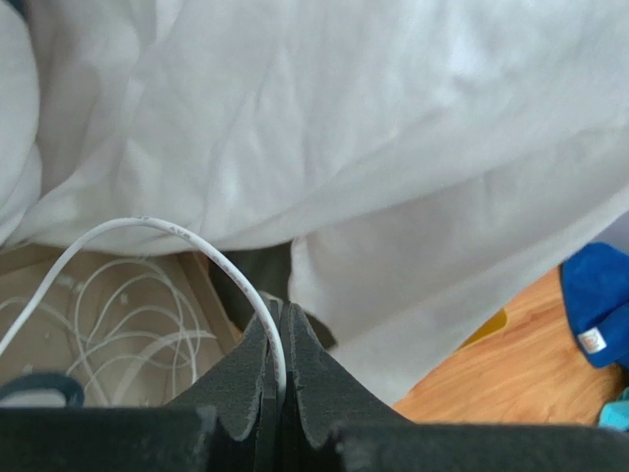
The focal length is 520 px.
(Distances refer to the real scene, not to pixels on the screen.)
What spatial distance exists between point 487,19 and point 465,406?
48.0 centimetres

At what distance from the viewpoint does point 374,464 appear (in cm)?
3.1

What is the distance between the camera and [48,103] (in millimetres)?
351

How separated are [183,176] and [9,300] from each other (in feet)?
0.776

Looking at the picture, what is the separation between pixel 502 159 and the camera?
18.4 cm

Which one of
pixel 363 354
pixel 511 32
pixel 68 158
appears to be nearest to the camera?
pixel 511 32

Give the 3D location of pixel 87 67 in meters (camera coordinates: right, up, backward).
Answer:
(-0.145, 0.107, -0.322)

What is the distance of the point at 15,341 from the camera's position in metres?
0.399

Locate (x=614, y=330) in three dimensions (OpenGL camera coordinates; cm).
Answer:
(36.3, -11.5, -64.2)

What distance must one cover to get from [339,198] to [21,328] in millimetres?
316

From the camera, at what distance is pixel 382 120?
0.633ft

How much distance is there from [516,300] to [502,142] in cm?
50.4

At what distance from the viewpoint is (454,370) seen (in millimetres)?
565

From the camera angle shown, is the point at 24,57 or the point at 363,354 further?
the point at 24,57

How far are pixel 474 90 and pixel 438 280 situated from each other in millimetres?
94

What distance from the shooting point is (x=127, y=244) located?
33.1cm

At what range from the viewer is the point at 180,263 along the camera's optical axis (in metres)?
0.474

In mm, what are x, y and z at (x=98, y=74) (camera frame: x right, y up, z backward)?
(-134, 100, -313)

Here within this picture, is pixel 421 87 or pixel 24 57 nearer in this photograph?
pixel 421 87

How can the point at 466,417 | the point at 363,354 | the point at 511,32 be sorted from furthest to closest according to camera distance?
1. the point at 466,417
2. the point at 363,354
3. the point at 511,32

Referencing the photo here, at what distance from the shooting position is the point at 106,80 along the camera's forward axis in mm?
303

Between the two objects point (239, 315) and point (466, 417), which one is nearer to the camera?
point (239, 315)

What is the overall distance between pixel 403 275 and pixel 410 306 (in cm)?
1.5
